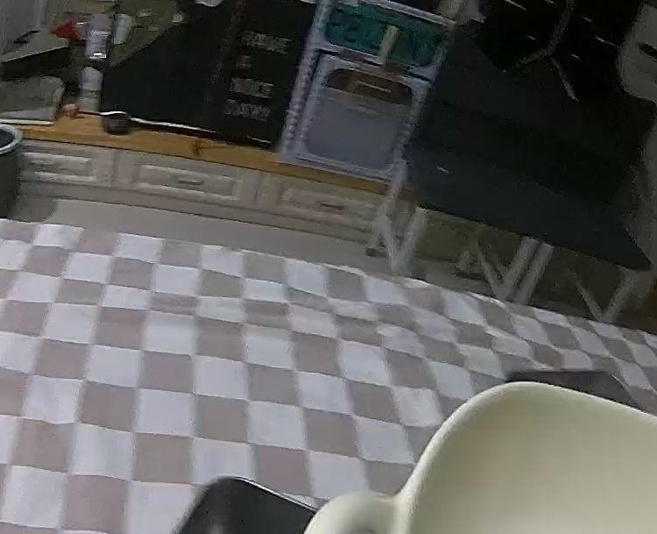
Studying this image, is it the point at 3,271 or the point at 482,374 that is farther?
the point at 482,374

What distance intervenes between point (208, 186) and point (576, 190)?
1.218 meters

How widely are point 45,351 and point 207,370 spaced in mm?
119

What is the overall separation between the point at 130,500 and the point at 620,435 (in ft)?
0.896

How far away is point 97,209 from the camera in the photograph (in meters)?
2.047

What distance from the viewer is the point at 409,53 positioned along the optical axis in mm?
1930

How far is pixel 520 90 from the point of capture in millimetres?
1939

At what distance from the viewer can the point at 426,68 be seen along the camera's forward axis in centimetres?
195.6

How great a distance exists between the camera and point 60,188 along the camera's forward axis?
2.042m

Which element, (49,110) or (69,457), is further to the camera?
(49,110)

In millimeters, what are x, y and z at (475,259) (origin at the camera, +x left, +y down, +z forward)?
(-507, -32, 2255)

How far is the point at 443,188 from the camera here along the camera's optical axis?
186.1cm

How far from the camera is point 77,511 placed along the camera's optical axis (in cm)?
33.2

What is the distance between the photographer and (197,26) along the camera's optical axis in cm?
191.0

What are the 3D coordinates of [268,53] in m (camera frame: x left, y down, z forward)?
(0.191, -0.670, 1.961)

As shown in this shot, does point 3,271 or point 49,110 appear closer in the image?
point 3,271

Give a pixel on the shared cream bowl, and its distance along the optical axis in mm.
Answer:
(605, 520), 191 mm

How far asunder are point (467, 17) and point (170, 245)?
5.234 feet
